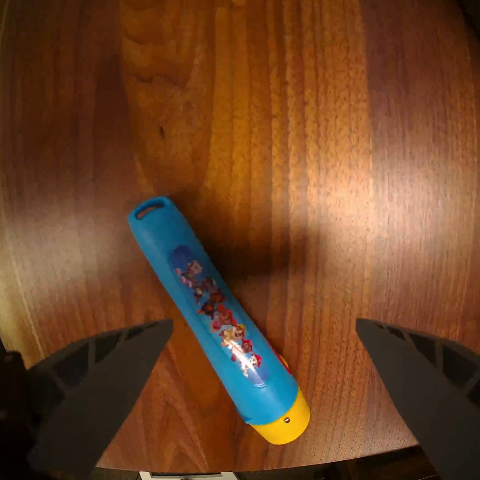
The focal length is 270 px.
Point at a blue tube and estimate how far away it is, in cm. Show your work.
Location: (218, 319)
Opposite edges: (195, 335), (241, 307)
Apparent span = √((241 - 195)² + (335 - 307)²) = 54 px
Physical span ≈ 2.7 cm
Depth = focal length · physical span / apparent span = 270 · 2.7 / 54 = 13.5 cm
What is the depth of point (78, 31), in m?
0.117
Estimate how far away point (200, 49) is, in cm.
12.4
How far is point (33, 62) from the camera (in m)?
0.119
